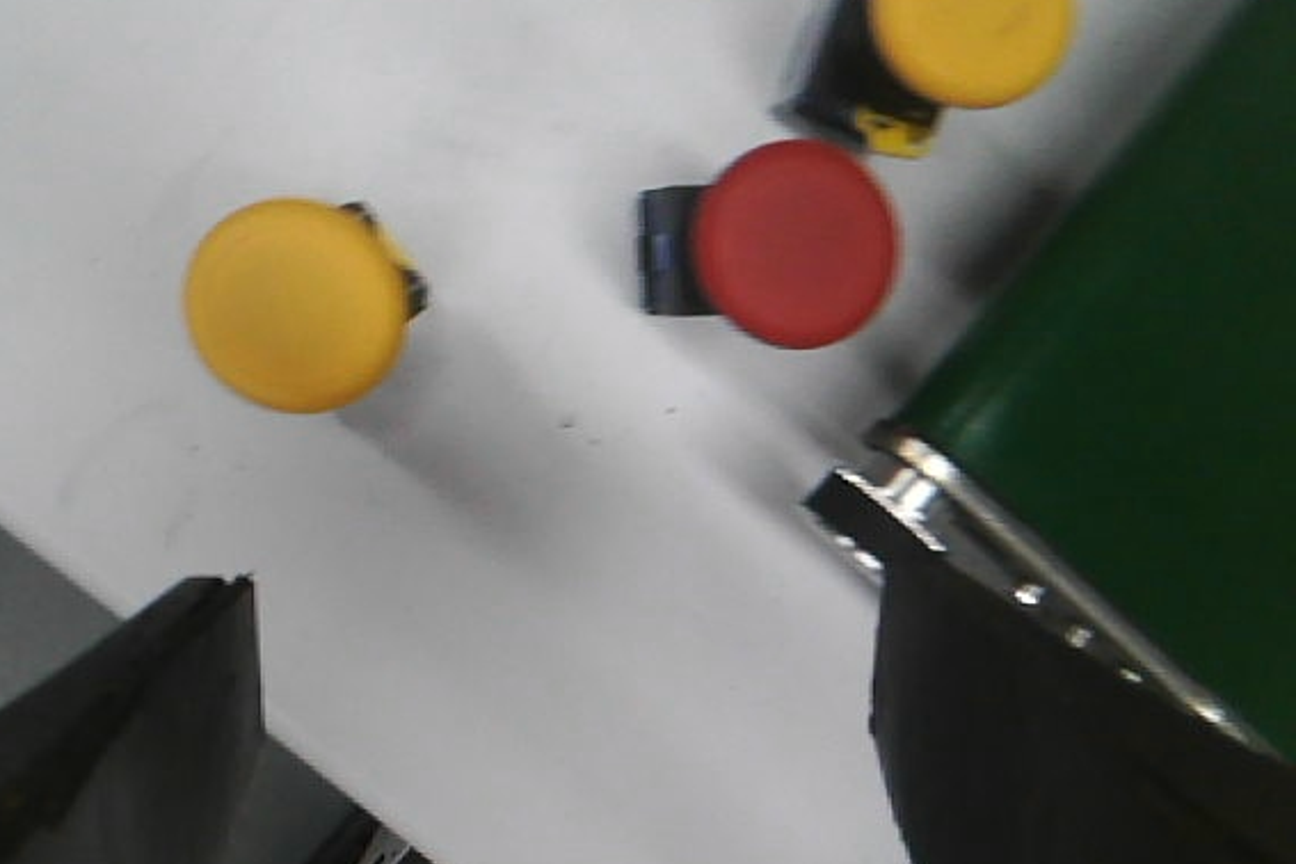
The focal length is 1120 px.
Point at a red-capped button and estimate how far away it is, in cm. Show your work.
Location: (796, 241)
Endpoints: (725, 173), (868, 316)
Size in pixels = √((868 − 725)² + (316 − 173)²) = 202 px
Real size ≈ 3.8 cm
Distance = focal length × real size ÷ size in pixels = 1120 × 3.8 ÷ 202 = 21.1 cm
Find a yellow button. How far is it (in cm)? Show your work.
Location: (972, 5)
Endpoints: (869, 2), (1075, 2)
Size in pixels = 1075 − 869 = 206 px
Real size ≈ 3.8 cm
Distance = focal length × real size ÷ size in pixels = 1120 × 3.8 ÷ 206 = 20.7 cm
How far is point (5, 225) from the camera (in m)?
0.261
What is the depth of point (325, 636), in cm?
27.7
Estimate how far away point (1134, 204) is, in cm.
22.0
